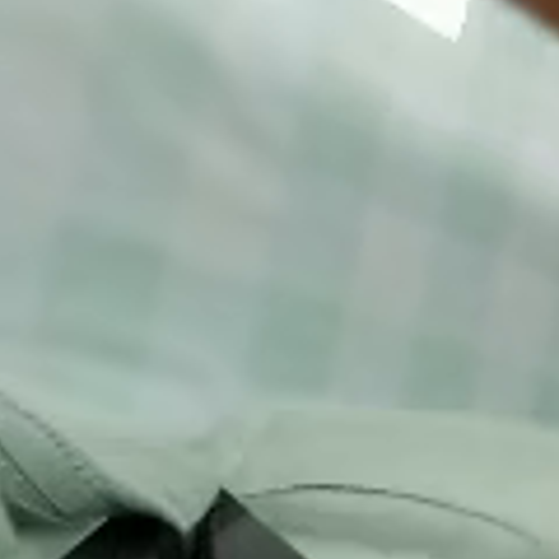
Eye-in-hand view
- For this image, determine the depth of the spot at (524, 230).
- 456 millimetres
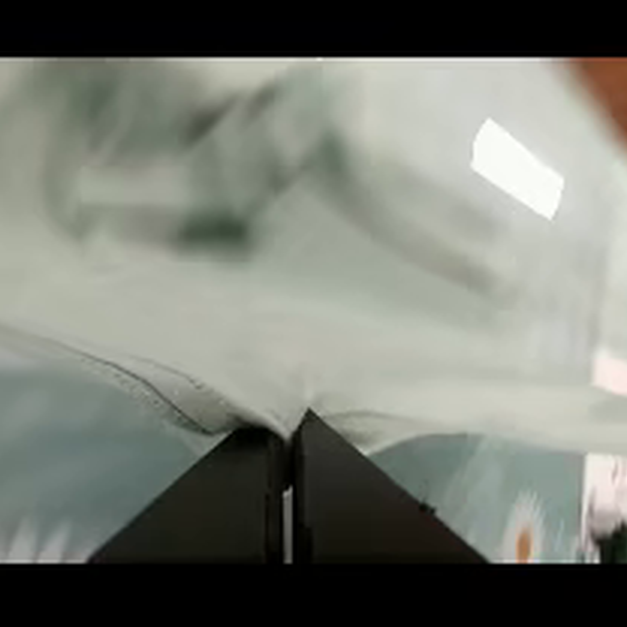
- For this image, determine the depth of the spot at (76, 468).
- 380 millimetres
